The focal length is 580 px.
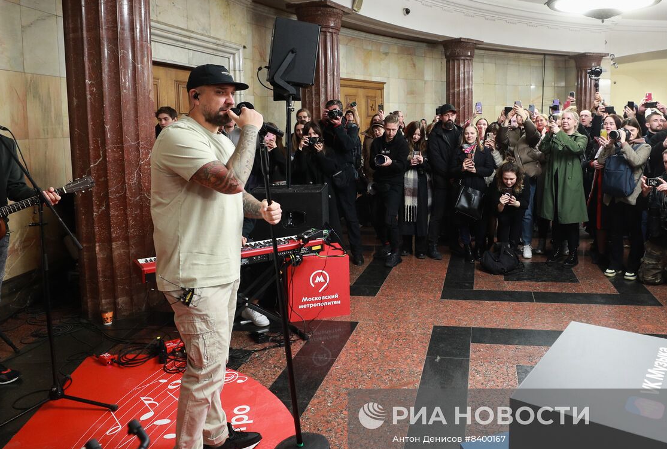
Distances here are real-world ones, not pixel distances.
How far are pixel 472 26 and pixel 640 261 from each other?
8.24 m

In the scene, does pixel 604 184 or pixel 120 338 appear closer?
pixel 120 338

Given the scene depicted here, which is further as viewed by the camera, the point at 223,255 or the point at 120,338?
the point at 120,338

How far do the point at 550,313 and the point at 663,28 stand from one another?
1332cm

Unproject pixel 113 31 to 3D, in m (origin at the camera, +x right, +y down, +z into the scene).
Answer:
(-1.73, -1.52, 4.68)

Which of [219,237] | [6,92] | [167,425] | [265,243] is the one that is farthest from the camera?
[6,92]

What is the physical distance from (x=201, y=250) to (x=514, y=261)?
15.4 ft

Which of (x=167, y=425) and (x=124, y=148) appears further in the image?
(x=124, y=148)

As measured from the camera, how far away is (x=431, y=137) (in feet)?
22.8

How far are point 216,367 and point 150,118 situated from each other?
3.16 m

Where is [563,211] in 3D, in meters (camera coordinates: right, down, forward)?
(2.53, -0.15, 6.36)

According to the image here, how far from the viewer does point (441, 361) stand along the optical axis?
3.78 m

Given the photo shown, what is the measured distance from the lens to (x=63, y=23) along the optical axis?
16.7 ft

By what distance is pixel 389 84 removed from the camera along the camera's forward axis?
12305mm

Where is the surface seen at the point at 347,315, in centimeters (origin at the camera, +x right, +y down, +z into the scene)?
(11, 75, 480)

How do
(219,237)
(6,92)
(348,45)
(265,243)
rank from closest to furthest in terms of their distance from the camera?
1. (219,237)
2. (265,243)
3. (6,92)
4. (348,45)

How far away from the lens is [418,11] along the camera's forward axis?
37.6 ft

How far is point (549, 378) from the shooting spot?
109cm

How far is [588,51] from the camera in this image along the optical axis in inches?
566

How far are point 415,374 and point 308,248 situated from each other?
1.21 meters

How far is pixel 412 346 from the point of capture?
4072 mm

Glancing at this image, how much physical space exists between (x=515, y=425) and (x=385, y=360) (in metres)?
2.84

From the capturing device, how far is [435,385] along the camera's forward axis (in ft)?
11.2
